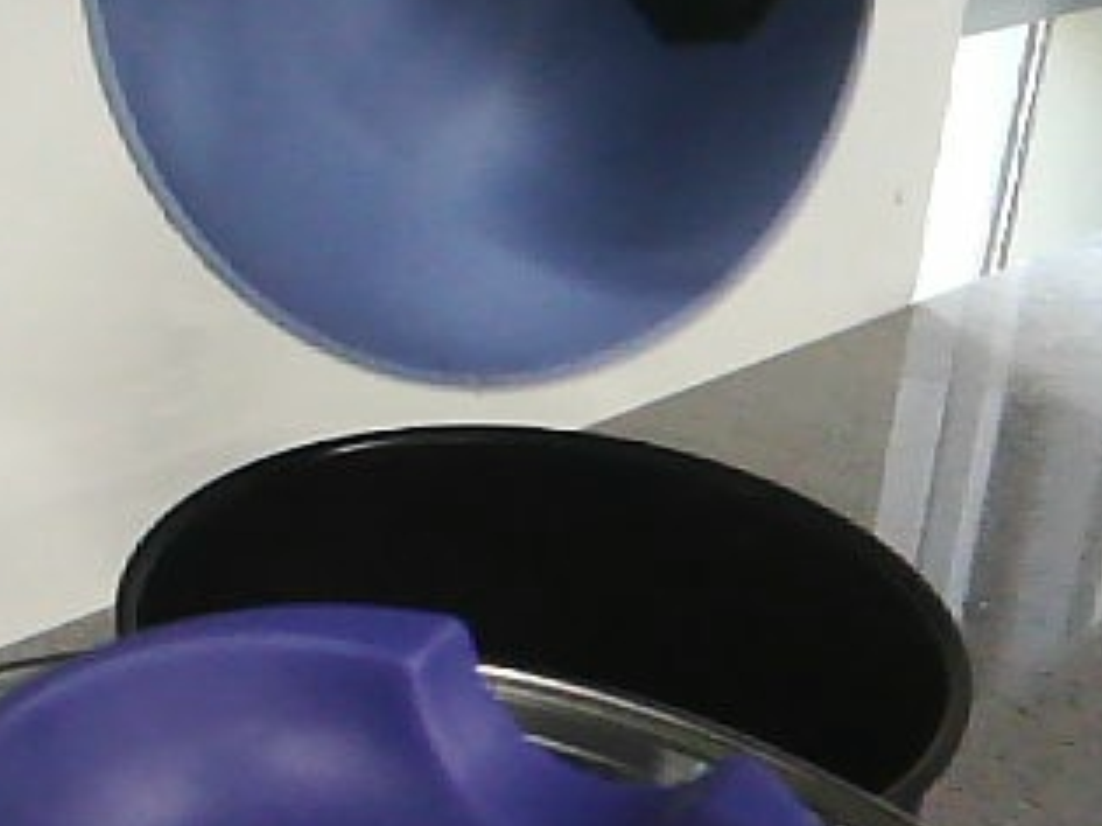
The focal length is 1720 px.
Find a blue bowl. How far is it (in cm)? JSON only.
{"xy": [393, 103], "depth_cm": 35.4}
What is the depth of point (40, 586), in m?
0.596
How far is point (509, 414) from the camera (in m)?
0.743
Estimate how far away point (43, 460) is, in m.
0.575
